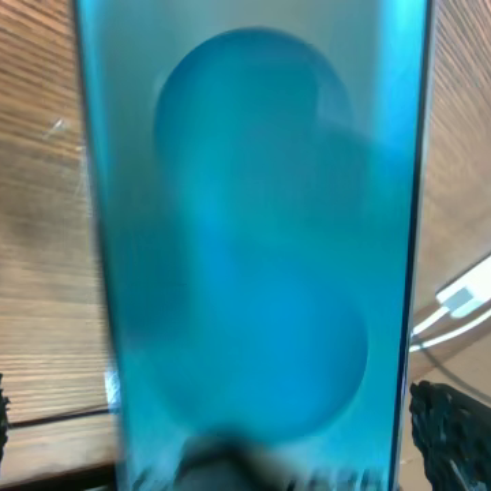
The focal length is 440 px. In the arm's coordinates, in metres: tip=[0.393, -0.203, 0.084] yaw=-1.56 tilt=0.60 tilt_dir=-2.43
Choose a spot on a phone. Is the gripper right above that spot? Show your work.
Phone: pixel (254, 96)
Spot straight below the gripper: (203, 381)
Gap right in the image ≈ 0.022 m
Gap up in the image ≈ 0.051 m
Image right, in the arm's axes = (cos(yaw), sin(yaw)) = (cos(-1.56), sin(-1.56)) = (0.011, -1.000)
Image up, in the arm's axes = (-sin(yaw), cos(yaw)) = (1.000, 0.011)
Move = gap right × image right + gap up × image up = 0.022 × (0.011, -1.000) + 0.051 × (1.000, 0.011) = (0.051, -0.021) m
Goal = tip + move = (0.393, -0.203) + (0.051, -0.021) = (0.444, -0.224) m
Length of the move = √(0.051² + (-0.021)²) = 0.055 m
Lined up (within 0.02 m)? 0.055 ≥ 0.02, so no
